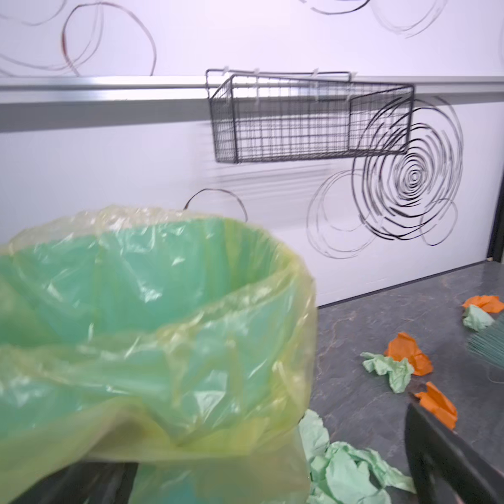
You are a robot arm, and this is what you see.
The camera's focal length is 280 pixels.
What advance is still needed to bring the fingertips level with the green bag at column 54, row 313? 137 millimeters
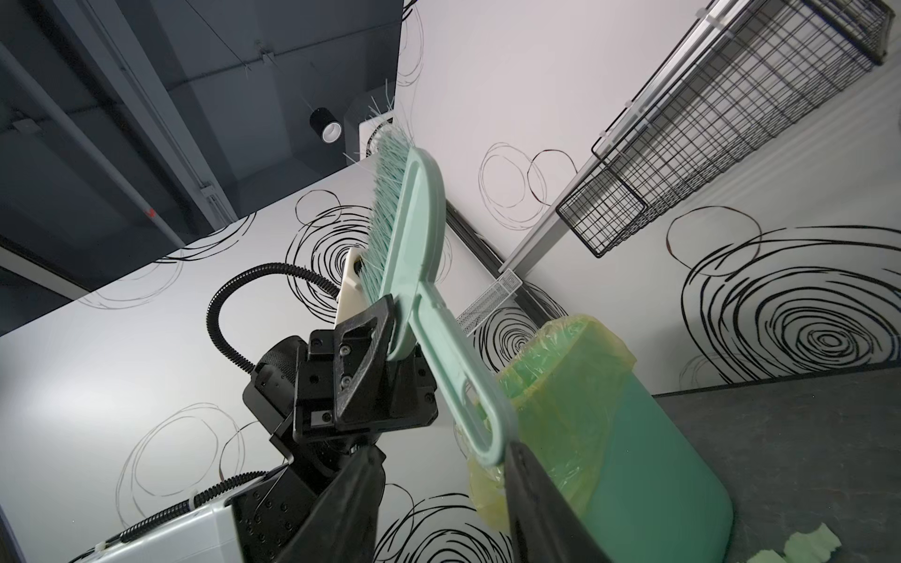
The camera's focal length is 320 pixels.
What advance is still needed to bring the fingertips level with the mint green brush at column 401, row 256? 107 millimeters
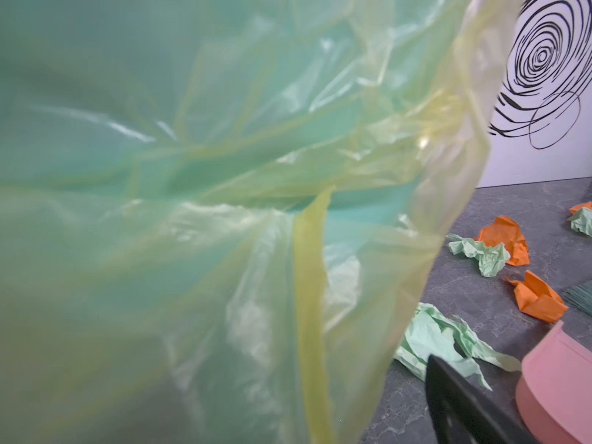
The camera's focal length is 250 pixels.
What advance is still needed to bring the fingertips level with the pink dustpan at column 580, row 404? 55 millimeters
